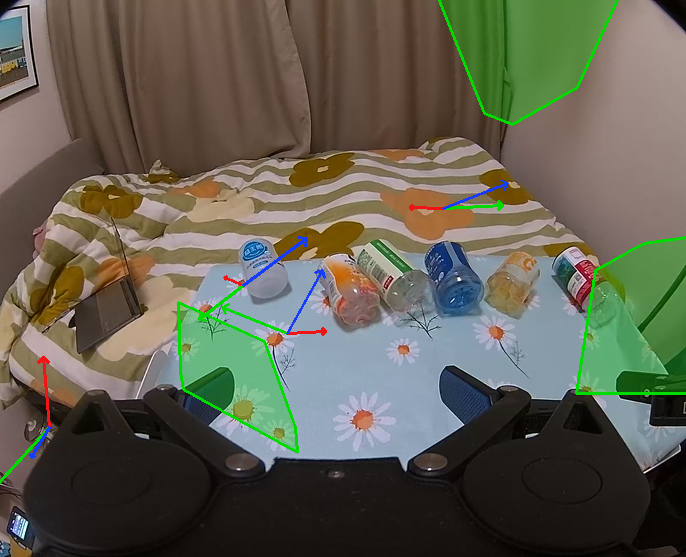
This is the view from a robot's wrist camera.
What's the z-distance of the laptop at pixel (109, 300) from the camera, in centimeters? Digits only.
75.3
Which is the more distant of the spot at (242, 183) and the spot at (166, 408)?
spot at (242, 183)
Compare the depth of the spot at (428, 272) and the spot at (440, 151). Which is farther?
spot at (440, 151)
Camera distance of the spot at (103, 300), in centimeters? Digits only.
75.3
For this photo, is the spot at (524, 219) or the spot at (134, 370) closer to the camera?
spot at (134, 370)
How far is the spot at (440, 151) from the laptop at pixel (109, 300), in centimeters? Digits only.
139.1
